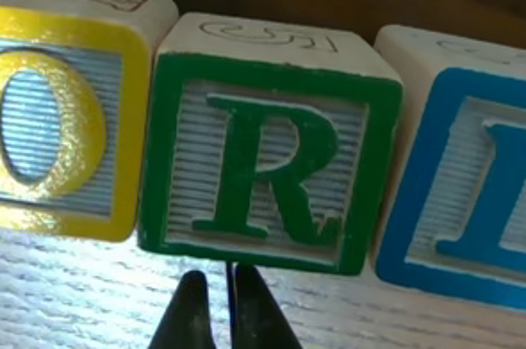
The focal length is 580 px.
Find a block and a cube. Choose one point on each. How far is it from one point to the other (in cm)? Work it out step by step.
Block: at (277, 93), depth ≈ 6.8 cm
Cube: at (32, 45), depth ≈ 6.9 cm
Offset across the image ≈ 2.9 cm
Depth offset = 6.9 - 6.8 = 0.1 cm
Straight-line distance = sqrt(offset across the image^2 + depth offset^2) = sqrt(2.9^2 + 0.1^2) = 2.9 cm
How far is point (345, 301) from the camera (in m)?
0.11
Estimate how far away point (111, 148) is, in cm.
7.2
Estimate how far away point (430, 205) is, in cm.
7.1
